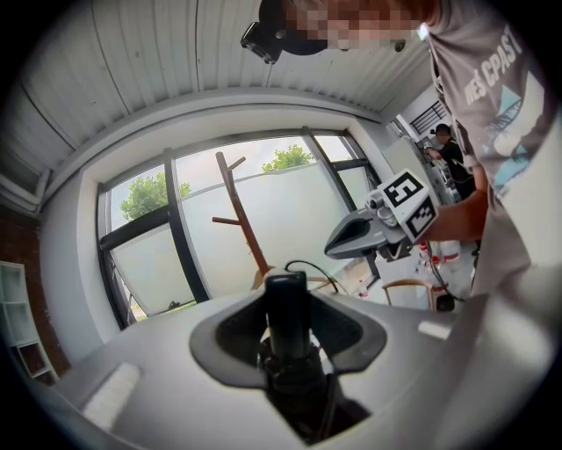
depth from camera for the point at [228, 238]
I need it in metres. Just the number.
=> 1.101
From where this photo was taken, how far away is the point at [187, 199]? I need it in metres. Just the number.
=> 1.055
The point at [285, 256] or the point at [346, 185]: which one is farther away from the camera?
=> point at [346, 185]
